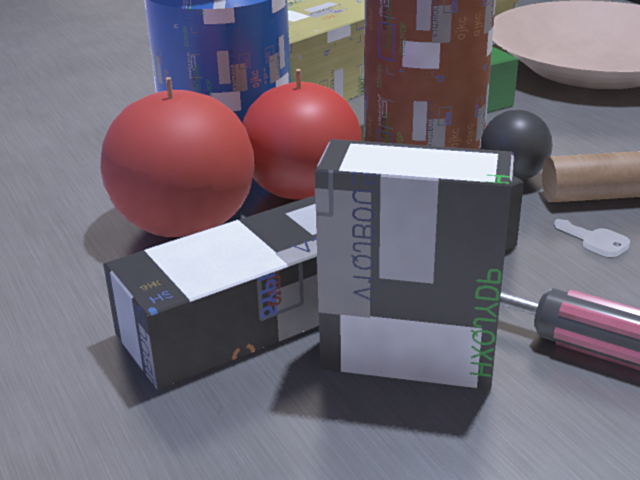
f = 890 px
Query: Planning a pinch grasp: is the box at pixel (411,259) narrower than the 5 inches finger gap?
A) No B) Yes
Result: B
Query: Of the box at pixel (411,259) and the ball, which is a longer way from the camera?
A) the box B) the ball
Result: B
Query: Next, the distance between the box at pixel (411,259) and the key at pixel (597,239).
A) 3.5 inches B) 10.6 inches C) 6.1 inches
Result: C
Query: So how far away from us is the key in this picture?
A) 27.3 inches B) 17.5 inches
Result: B
